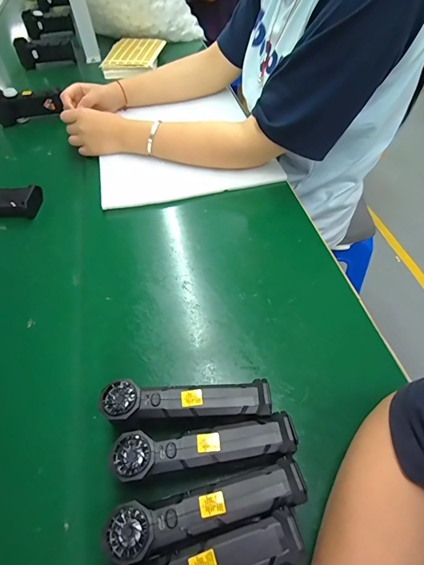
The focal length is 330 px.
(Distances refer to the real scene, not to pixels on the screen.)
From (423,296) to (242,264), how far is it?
1119 mm

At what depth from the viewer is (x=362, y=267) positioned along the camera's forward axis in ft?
2.975

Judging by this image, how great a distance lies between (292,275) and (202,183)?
23.9cm

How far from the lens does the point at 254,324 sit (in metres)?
0.420

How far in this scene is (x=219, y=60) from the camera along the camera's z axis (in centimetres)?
71.8

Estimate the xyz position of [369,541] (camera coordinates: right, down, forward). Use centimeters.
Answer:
(11.4, 18.7, 24.2)

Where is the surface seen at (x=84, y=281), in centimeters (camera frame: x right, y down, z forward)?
(-18.3, -0.2, 47.9)

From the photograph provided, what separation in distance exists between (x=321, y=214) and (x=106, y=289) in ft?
1.560

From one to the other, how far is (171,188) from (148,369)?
32.9 cm

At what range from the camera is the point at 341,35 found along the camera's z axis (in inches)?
16.45

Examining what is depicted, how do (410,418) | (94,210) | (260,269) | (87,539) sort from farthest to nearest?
(94,210)
(260,269)
(87,539)
(410,418)

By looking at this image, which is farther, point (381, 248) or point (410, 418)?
point (381, 248)

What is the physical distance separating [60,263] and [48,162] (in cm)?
27.8

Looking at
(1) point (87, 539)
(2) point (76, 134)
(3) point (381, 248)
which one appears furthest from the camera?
(3) point (381, 248)

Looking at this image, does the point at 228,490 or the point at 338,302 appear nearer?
the point at 228,490

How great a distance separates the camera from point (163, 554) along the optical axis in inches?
9.71

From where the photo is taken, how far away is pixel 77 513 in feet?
1.039

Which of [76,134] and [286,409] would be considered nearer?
[286,409]

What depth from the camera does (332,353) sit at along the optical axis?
0.392m

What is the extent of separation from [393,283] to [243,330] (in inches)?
46.03

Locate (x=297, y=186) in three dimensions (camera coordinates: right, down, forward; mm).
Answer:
(171, -193, 671)

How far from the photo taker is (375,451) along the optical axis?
0.279m

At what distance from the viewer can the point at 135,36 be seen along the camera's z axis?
94.4 centimetres
